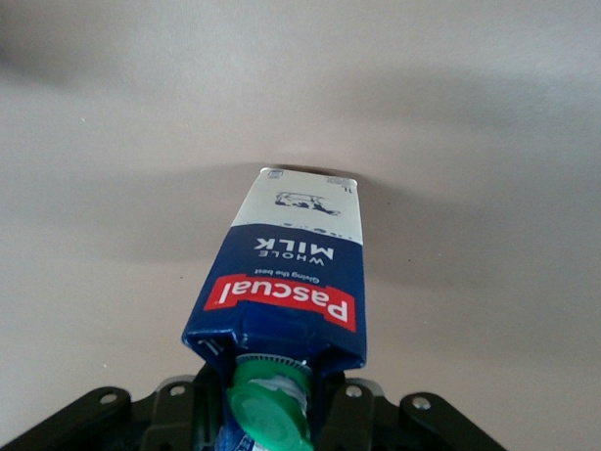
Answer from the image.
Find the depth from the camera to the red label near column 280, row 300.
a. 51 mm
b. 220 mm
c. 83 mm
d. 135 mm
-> d. 135 mm
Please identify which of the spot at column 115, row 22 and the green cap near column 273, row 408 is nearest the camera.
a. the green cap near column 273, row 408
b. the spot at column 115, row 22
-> a. the green cap near column 273, row 408
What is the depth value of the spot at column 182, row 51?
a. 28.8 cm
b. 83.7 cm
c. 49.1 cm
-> a. 28.8 cm
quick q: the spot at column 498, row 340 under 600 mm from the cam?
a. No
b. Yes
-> b. Yes
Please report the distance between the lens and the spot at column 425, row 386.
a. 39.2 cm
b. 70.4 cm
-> a. 39.2 cm
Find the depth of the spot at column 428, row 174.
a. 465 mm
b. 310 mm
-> b. 310 mm
